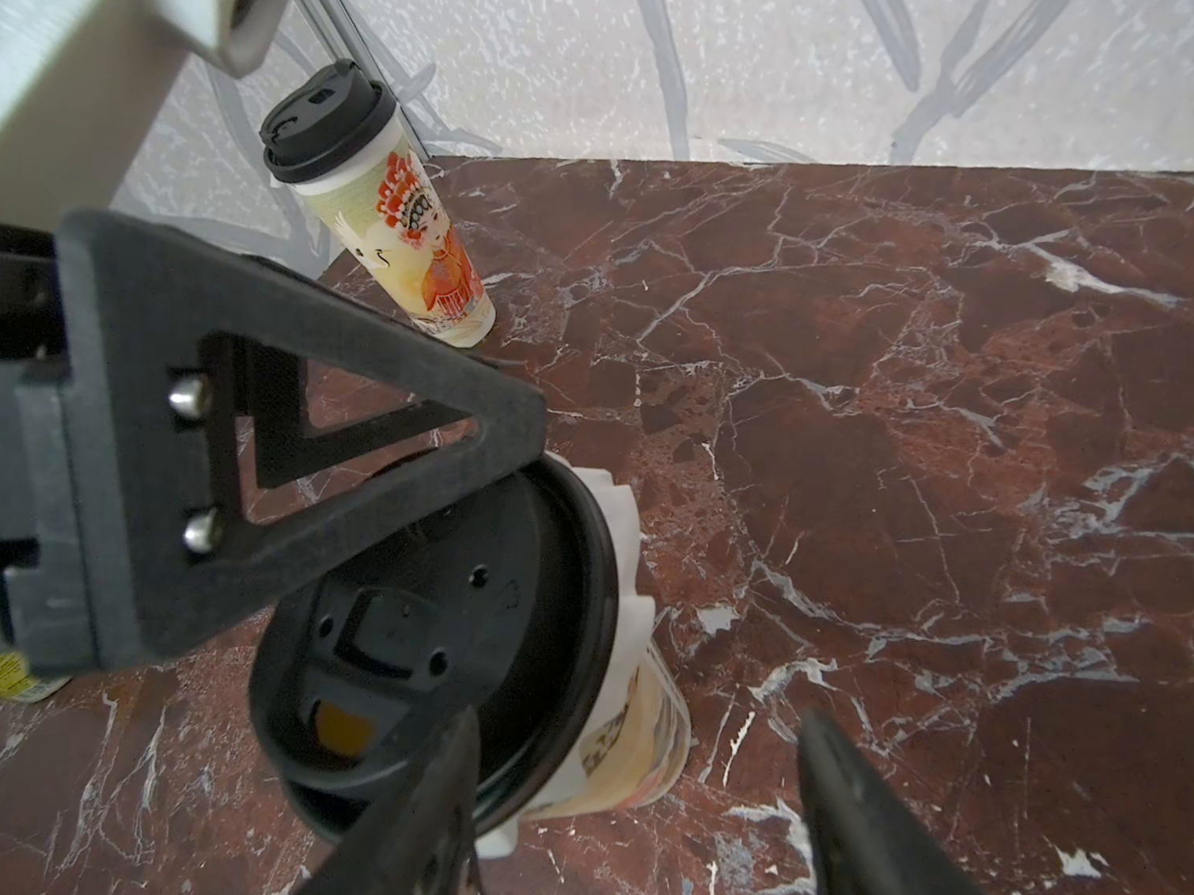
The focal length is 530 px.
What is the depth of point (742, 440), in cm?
33.5
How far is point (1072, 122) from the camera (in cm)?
38.2
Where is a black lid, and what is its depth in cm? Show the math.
Location: (331, 117)
Endpoints: (268, 168), (374, 81)
Size in the image = sqrt((374 - 268)^2 + (168 - 81)^2) = 137 px
True size: about 8.4 cm
Depth = focal length * true size / size in the image = 530 * 8.4 / 137 = 32.5 cm
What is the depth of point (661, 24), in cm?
46.2
